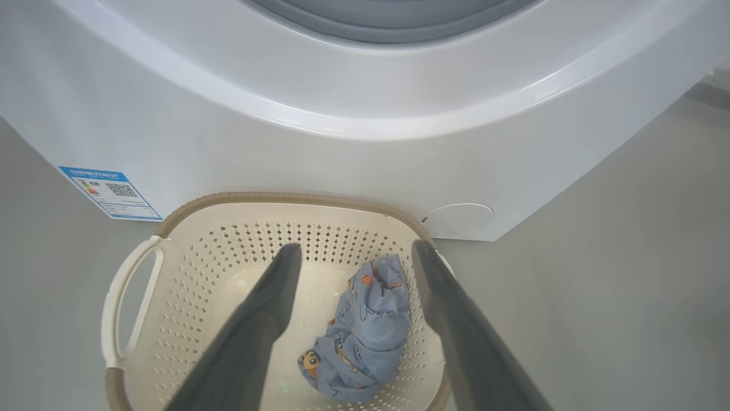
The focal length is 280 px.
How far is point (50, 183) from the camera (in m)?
0.39
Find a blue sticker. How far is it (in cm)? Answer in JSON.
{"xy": [110, 193], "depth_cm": 31.9}
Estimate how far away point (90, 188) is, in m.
0.31
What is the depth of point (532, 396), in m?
0.06
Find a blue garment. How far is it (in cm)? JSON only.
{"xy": [368, 325], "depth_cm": 29.3}
